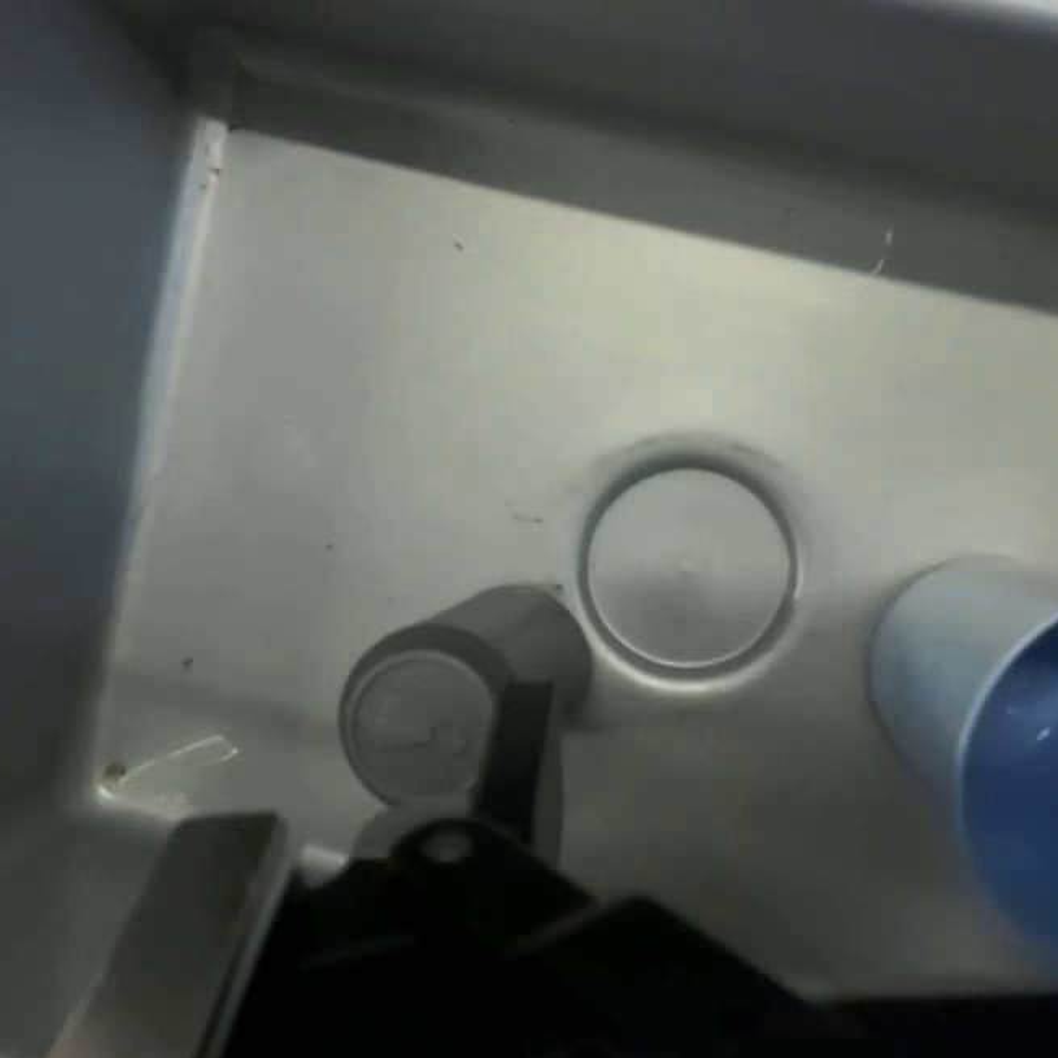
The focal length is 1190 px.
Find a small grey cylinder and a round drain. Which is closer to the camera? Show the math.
Small grey cylinder: pixel (430, 675), depth ~ 16.5 cm
Round drain: pixel (690, 549), depth ~ 21.9 cm
Depths: 16.5 < 21.9
Answer: small grey cylinder
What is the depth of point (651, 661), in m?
0.22
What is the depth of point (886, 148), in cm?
19.7
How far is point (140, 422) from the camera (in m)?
0.22
